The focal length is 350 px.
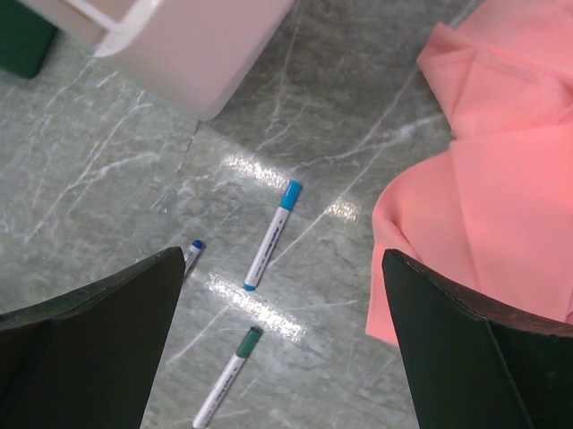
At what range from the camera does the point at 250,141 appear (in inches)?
15.67

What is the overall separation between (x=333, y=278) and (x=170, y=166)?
241mm

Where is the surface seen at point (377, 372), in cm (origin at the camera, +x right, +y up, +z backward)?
(7.6, -14.4, -31.5)

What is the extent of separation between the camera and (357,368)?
0.321 metres

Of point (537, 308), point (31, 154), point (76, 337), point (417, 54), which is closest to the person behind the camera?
point (76, 337)

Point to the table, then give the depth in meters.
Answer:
(107,179), 0.462 meters

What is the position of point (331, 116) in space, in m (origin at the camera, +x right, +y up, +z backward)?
(0.040, 0.101, -0.370)

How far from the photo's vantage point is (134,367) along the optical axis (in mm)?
107

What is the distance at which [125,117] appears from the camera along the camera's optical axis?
1.539ft

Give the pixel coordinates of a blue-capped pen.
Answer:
[269,237]

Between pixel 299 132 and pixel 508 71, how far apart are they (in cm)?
19.7

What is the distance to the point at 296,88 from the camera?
389 mm

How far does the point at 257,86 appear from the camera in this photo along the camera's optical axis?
1.334ft

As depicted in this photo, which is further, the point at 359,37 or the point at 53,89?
the point at 53,89

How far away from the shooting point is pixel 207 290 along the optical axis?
1.267 feet

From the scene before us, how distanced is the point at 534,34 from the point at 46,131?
618mm

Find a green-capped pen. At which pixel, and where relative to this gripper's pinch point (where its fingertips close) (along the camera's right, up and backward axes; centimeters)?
(228, 375), offset (-6.0, -14.6, -20.2)

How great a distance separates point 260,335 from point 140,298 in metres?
0.266

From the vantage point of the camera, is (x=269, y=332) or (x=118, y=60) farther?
(x=269, y=332)

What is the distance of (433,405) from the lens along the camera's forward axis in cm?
9.7
